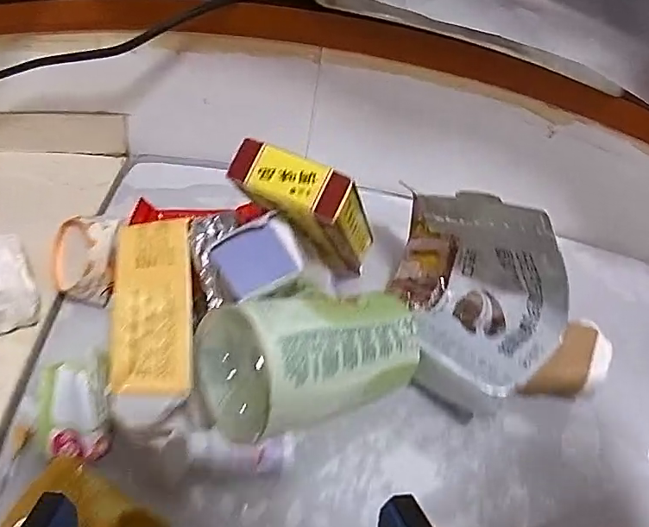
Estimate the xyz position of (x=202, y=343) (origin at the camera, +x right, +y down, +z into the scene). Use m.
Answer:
(-0.058, 0.038, 0.245)

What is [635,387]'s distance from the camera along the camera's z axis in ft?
1.182

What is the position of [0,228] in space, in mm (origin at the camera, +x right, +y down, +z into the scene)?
(-244, -36, 353)

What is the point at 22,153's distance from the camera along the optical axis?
1.386 ft

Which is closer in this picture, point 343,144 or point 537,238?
point 537,238

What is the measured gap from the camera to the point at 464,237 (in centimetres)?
31.3

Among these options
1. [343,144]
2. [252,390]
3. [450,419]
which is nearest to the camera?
[252,390]

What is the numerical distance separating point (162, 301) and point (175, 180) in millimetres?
185

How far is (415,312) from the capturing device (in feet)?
1.062

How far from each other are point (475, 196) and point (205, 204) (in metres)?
0.212

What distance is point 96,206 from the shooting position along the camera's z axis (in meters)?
0.380

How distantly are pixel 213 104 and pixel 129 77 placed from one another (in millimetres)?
70

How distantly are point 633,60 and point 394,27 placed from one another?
0.160m

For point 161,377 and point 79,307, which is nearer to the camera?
point 161,377

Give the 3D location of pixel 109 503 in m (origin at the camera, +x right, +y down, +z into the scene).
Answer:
(-0.096, 0.107, 0.208)

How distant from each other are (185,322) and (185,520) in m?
0.101

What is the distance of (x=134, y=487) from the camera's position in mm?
242

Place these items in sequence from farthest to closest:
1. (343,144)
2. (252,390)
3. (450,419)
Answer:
(343,144), (450,419), (252,390)

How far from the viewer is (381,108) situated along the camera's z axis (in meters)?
0.386

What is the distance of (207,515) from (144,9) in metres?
0.334

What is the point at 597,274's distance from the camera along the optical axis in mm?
444

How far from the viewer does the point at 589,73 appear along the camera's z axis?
31.2cm

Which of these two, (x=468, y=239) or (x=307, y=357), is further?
(x=468, y=239)
